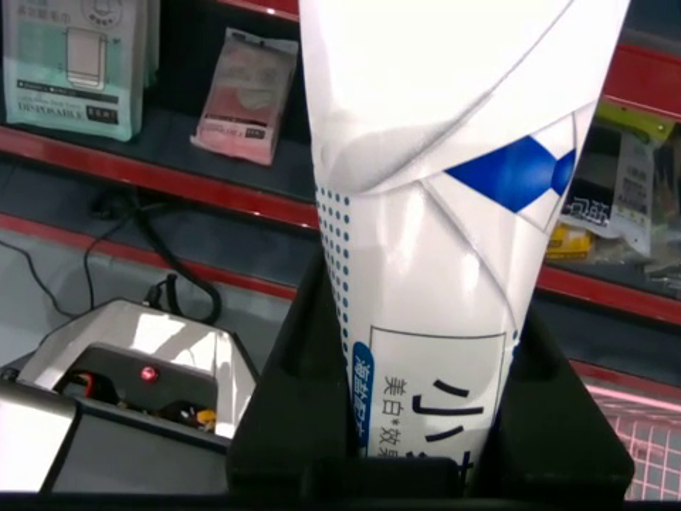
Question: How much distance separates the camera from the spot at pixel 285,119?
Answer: 74.6 cm

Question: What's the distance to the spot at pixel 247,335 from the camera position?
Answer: 114.3 cm

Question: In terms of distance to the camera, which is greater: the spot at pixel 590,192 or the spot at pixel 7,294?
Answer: The spot at pixel 7,294

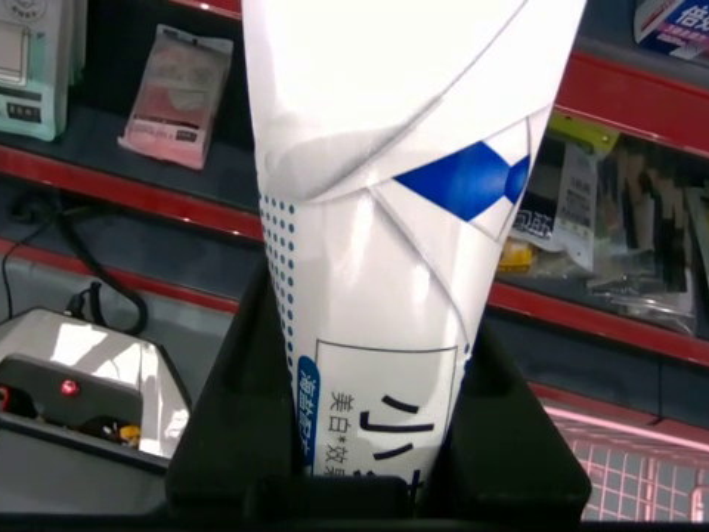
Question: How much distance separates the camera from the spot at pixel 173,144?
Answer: 66.9 cm

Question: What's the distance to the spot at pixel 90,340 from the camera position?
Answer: 85.4 cm

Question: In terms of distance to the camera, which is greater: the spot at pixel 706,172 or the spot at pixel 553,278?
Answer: The spot at pixel 706,172

